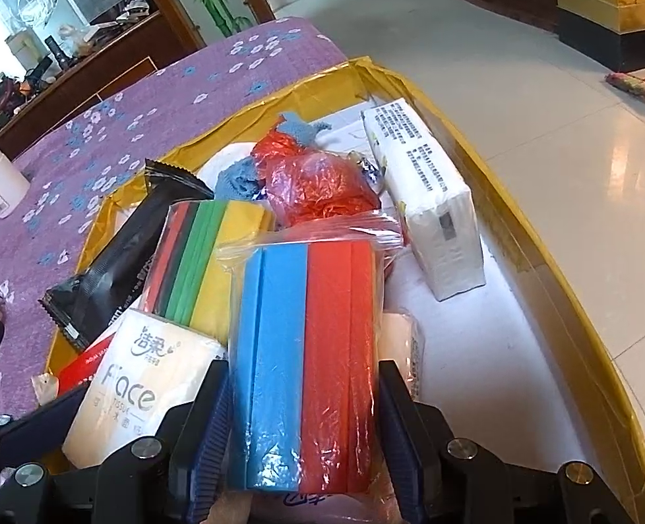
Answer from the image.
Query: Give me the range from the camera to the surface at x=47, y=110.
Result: 102.3 centimetres
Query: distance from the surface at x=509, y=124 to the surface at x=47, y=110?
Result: 164.1 centimetres
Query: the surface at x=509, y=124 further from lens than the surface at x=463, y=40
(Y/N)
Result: N
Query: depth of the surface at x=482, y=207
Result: 15.2 centimetres
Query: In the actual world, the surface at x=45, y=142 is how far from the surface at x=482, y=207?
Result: 79.5 centimetres
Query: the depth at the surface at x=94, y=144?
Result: 56.6 centimetres
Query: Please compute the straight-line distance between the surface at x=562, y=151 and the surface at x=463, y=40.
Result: 113.4 centimetres
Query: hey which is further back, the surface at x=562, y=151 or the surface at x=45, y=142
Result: the surface at x=562, y=151
